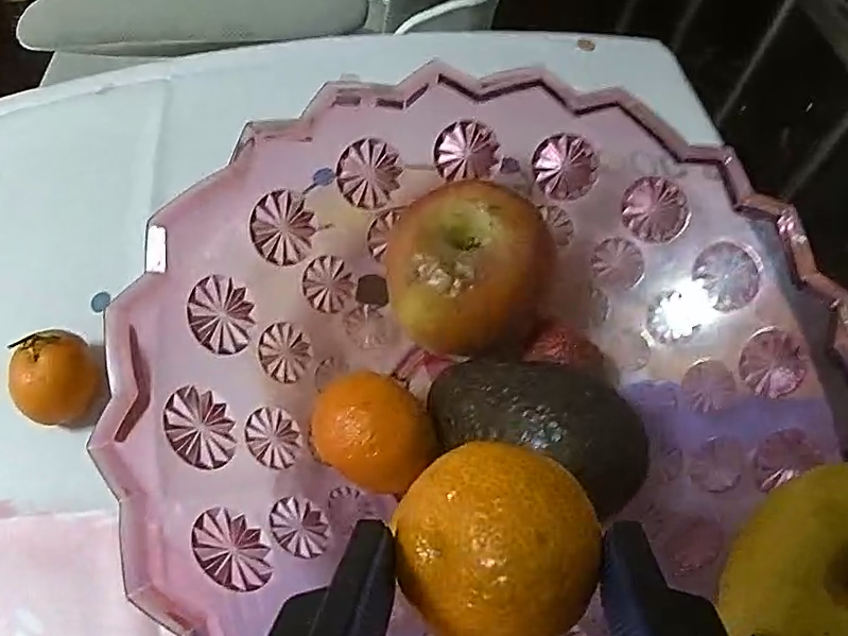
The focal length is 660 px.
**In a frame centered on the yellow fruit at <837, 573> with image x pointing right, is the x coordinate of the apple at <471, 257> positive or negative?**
Negative.

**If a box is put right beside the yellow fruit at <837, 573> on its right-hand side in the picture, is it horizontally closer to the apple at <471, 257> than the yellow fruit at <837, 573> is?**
No.

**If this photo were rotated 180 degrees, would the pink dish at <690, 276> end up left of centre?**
Yes.

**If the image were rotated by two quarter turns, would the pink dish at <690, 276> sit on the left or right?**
Left.

